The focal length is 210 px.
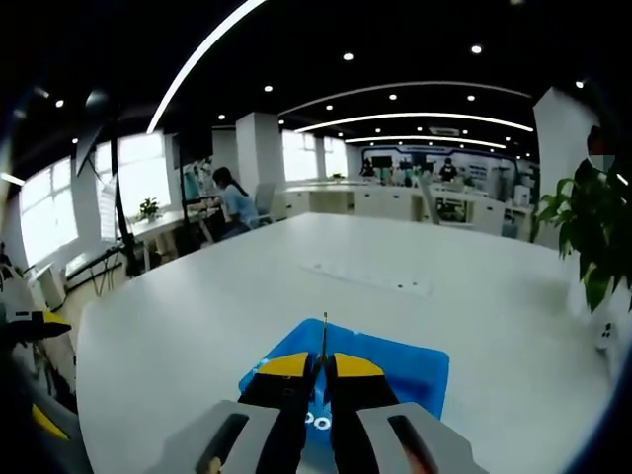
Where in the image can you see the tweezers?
(324, 336)

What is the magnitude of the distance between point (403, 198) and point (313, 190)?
4.503ft

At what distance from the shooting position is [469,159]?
12.961ft

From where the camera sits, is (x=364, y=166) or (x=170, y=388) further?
(x=364, y=166)

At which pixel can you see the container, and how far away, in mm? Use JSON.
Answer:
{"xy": [401, 370], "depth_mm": 187}

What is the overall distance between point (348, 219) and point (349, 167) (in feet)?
16.955

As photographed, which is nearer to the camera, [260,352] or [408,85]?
[260,352]

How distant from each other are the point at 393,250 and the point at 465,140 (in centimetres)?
560.1

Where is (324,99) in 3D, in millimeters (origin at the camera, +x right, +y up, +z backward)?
(114, 2924, -3214)

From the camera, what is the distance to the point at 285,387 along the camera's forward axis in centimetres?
6.7

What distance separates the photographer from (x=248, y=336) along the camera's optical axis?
0.927 ft

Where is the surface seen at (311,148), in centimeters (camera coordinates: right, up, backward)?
(-20.0, 301.1, -554.8)

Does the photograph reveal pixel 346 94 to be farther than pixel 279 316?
Yes

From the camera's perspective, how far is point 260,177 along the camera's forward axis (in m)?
3.758

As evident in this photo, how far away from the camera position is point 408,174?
15.510ft

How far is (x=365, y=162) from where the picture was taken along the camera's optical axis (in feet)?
17.204

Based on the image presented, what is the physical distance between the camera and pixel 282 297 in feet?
1.244

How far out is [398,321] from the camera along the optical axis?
29.0 cm

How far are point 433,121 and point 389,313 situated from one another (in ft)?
18.690
